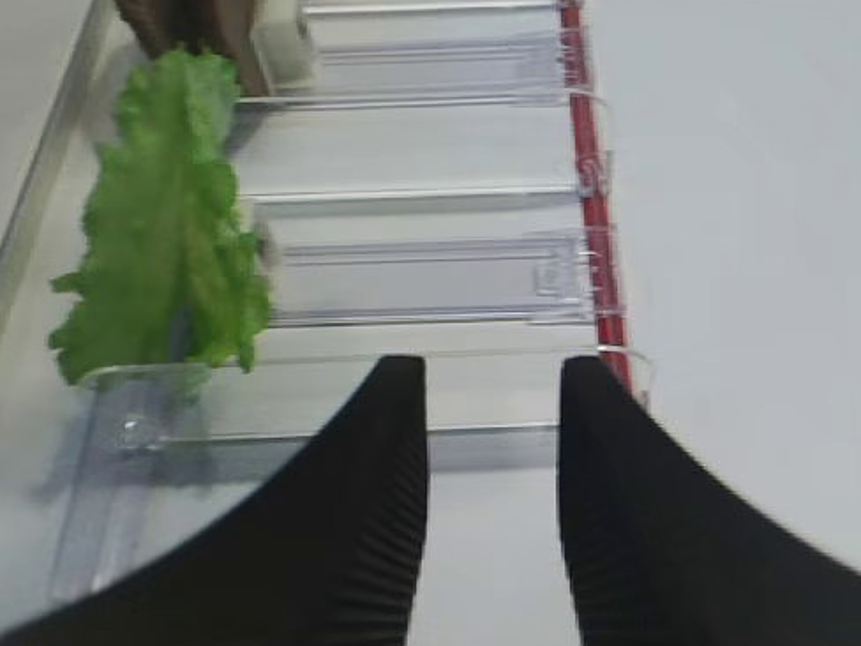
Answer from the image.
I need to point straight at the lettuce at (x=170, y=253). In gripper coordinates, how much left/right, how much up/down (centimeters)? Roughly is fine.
Go 10 centimeters to the left and 4 centimeters down.
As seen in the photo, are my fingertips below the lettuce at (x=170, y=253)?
Yes.
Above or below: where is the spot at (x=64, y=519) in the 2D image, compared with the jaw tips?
In the 2D image, the spot at (x=64, y=519) is below the jaw tips.
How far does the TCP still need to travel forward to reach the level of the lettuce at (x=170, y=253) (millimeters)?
Around 142 millimeters forward.
